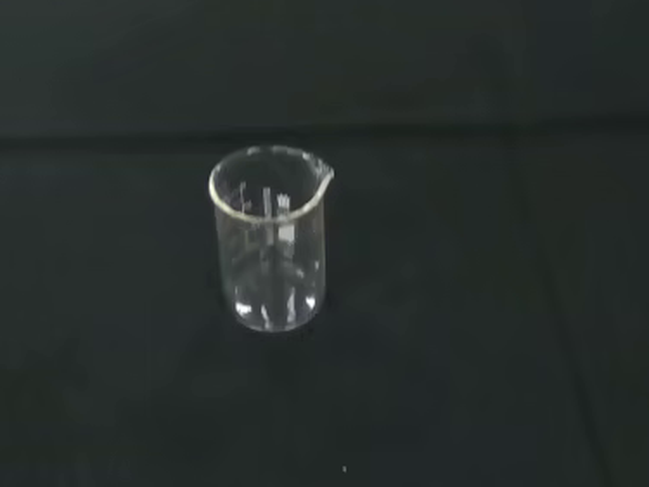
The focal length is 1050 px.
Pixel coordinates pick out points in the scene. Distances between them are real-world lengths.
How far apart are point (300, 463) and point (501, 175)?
0.898 feet

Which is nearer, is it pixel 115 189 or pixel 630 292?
pixel 630 292

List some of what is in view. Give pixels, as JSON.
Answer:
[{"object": "beaker", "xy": [269, 238]}]

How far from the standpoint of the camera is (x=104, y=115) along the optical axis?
0.81 m

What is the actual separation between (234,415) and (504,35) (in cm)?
43.0

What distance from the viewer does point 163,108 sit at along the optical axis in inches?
31.96

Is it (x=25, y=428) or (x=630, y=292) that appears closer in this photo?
(x=25, y=428)

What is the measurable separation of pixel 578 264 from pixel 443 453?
17.3 cm

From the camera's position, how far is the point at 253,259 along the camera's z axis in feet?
2.01

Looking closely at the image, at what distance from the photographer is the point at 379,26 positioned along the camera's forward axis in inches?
35.02

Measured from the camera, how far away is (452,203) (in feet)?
2.40

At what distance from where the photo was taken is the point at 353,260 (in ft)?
2.28

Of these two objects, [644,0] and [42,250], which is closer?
[42,250]

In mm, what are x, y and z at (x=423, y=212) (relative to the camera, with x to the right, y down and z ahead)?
(68, -21, 726)

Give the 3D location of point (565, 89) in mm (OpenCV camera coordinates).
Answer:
(188, -121, 824)

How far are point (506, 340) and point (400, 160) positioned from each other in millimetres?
177

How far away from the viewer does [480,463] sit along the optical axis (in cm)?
58.7

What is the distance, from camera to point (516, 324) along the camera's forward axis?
25.79 inches
